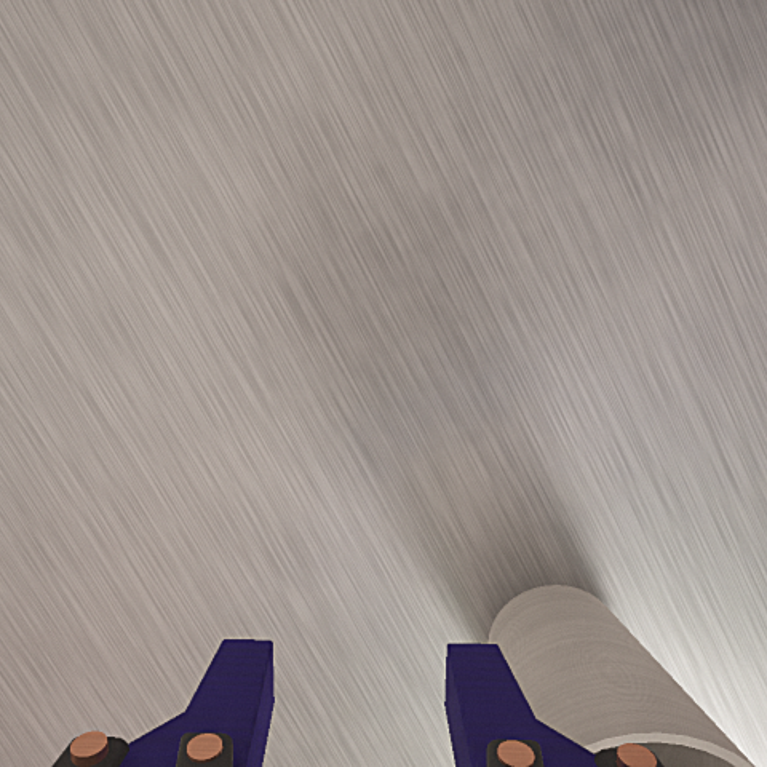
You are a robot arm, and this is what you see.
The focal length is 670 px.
The off-center distance of the cup at [603, 681] from the gripper centerline is 3.1 in to the right.
The side of the gripper that the spot at pixel [609, 588] is on is the right.
In this image, the depth of the spot at pixel [609, 588] is roughly 11.4 in.
Relative to the jaws, the side-to-side position of the spot at pixel [274, 282] is 1.4 in to the left.
Along where the gripper points, the separation between its tips and the cup at [603, 681] is 3.5 in.
